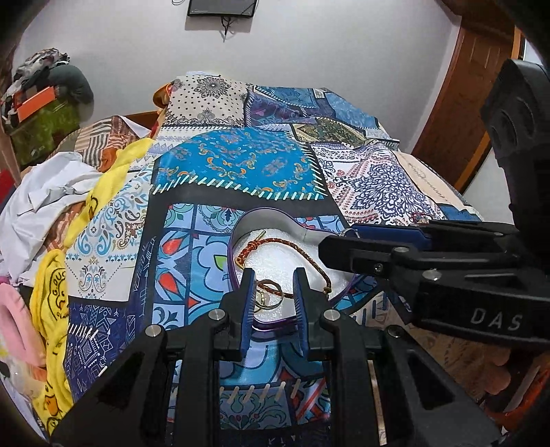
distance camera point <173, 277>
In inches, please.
6.1 in
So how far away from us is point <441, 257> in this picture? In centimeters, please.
6.2 cm
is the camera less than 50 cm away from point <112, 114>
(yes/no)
no
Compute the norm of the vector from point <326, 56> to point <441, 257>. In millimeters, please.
1638 mm
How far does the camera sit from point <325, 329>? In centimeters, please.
7.3 cm
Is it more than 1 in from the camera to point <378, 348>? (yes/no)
yes
